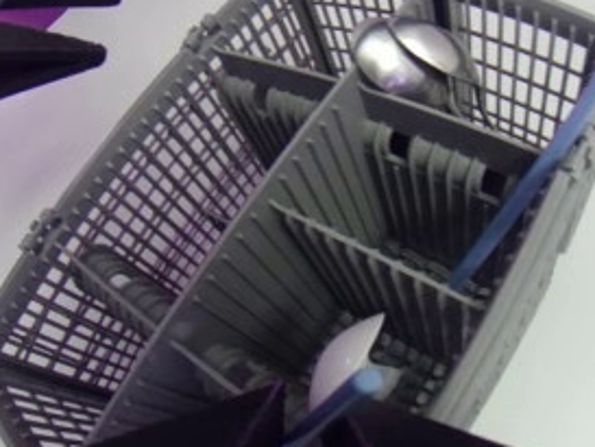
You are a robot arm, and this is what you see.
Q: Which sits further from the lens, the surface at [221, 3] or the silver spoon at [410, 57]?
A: the surface at [221, 3]
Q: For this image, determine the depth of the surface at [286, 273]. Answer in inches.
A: 7 in
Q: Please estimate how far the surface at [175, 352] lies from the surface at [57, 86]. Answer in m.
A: 0.40 m
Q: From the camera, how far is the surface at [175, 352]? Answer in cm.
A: 14 cm
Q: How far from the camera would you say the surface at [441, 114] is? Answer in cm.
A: 15 cm
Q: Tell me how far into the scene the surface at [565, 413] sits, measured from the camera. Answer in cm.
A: 19 cm
